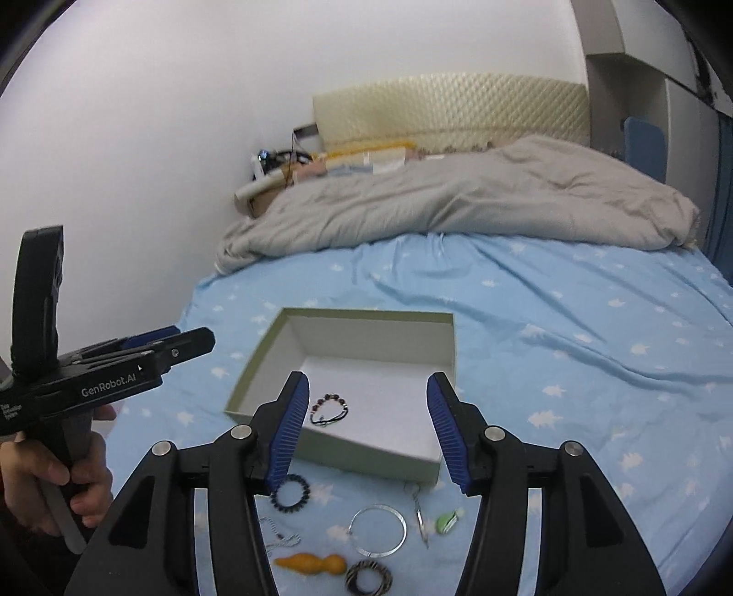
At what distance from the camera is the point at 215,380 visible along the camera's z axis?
1.536 ft

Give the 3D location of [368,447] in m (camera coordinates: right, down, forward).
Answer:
(0.004, 0.122, 0.223)

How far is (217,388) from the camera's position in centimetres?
45.2

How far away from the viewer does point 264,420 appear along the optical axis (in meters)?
0.084

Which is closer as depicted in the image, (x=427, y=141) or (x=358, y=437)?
(x=358, y=437)

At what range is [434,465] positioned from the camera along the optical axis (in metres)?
0.210

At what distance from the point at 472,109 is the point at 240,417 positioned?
1774 millimetres

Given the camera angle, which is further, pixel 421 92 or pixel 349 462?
pixel 421 92

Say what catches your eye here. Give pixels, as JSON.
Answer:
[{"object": "black hair tie", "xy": [290, 493]}]

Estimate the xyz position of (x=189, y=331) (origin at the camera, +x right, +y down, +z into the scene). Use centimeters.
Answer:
(-11.9, 1.7, 16.6)

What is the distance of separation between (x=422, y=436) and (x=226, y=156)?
1696mm

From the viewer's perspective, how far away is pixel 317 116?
4.852 ft

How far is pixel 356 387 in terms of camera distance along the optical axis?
40.3cm

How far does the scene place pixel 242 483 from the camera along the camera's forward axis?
0.189 ft

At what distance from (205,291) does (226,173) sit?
999mm

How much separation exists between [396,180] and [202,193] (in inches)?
39.19

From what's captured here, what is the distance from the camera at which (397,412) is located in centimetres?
35.9

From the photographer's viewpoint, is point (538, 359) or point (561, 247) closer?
point (538, 359)
